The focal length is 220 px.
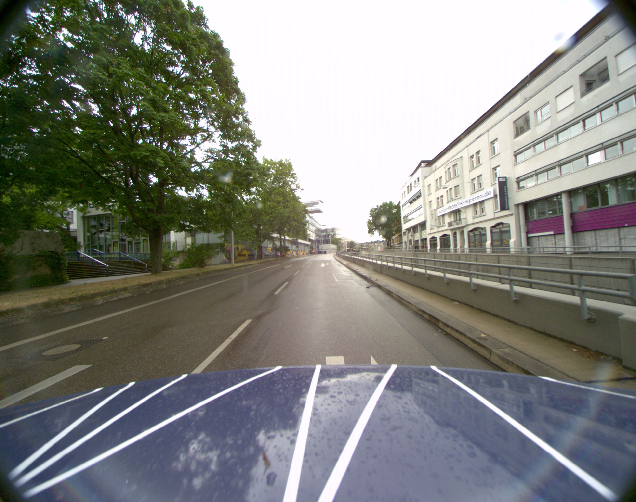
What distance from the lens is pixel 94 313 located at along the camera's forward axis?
685 cm

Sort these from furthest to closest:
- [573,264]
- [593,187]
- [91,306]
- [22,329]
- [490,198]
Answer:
1. [490,198]
2. [593,187]
3. [573,264]
4. [91,306]
5. [22,329]

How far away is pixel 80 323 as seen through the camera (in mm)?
5922

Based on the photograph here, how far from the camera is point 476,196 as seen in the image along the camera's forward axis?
31.1 metres

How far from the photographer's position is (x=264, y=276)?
14971 millimetres

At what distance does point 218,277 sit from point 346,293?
10.9 metres

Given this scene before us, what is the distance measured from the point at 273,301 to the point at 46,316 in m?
6.20

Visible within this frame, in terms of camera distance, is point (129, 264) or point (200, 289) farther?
point (129, 264)

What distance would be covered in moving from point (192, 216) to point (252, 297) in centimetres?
1177

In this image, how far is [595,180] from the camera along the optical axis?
59.5 ft

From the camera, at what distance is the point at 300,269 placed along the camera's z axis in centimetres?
1934

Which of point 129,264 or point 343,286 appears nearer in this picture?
point 343,286

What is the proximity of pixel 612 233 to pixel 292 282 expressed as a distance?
1024 inches

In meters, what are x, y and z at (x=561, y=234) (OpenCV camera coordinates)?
(23.64, -1.87, 21.81)

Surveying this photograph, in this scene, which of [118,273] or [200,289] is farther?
[118,273]

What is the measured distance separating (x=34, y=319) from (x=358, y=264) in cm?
1757

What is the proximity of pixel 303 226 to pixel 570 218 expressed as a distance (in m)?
31.7

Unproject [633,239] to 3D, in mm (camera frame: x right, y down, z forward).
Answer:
(23648, -1044, 16822)

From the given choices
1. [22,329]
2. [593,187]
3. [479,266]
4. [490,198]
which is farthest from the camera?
[490,198]

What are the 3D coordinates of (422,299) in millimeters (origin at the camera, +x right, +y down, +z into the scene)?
(2984, 1316, 6442)

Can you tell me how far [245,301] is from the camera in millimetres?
7836

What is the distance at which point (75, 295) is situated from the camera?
8.28m

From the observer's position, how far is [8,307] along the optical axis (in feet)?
21.7
